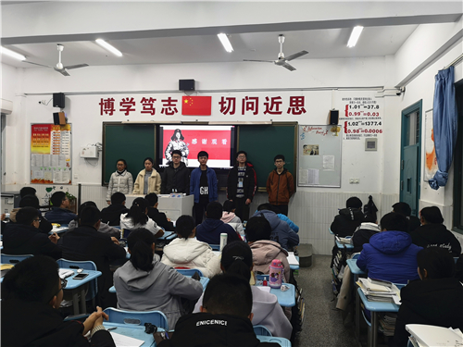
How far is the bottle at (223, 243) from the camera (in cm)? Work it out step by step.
Opposite edges: (222, 232), (221, 251)
True size ≈ 18.1 cm
Apparent size = √((222 - 221)² + (251 - 232)²) = 19 px
Focal length ≈ 360 px
Distance from the camera = focal length × true size / apparent size = 360 × 18.1 / 19 = 342.9 cm
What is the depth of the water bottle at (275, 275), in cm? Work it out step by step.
Opposite edges: (276, 259), (275, 288)
True size ≈ 21.9 cm
Apparent size = √((276 - 275)² + (288 - 259)²) = 29 px
Distance from the camera = focal length × true size / apparent size = 360 × 21.9 / 29 = 271.9 cm
